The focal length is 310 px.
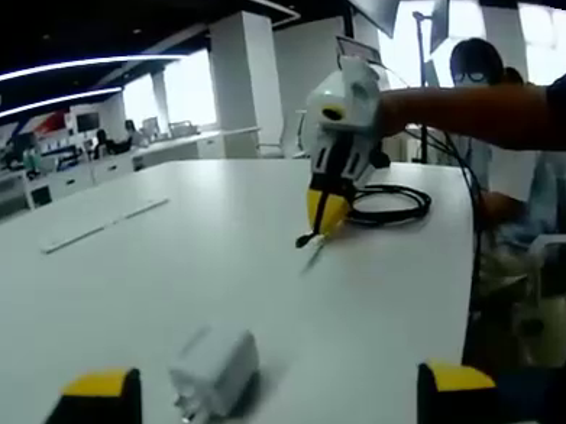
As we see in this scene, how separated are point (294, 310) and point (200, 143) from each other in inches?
126.64

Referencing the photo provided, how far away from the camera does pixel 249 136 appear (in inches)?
164.81

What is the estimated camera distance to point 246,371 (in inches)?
6.38

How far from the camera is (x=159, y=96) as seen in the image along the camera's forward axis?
19.564ft

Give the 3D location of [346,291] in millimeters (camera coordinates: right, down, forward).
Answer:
(56, 69, 259)

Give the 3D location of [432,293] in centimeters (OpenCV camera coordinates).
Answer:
(13.0, 6.8, 23.6)

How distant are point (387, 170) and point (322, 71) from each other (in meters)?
4.739

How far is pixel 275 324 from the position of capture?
22.5cm

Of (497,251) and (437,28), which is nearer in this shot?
(497,251)

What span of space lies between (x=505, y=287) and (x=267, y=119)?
4287 millimetres

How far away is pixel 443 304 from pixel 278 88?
495.9cm

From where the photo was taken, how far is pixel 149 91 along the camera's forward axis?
238.15 inches

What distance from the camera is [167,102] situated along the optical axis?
5.970 m

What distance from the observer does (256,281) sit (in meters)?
0.291

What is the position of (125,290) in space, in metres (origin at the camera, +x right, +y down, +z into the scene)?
(-0.171, 0.083, 0.293)

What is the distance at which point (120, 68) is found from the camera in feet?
18.029

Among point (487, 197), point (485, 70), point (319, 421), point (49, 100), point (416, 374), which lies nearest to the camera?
point (319, 421)

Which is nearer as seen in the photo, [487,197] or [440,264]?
[440,264]

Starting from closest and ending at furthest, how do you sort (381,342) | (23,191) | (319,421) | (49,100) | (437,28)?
(319,421)
(381,342)
(437,28)
(23,191)
(49,100)

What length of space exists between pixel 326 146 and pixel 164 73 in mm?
6742

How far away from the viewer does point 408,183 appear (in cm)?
57.7

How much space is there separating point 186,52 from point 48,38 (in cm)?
300.4

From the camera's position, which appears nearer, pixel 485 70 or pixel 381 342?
pixel 381 342
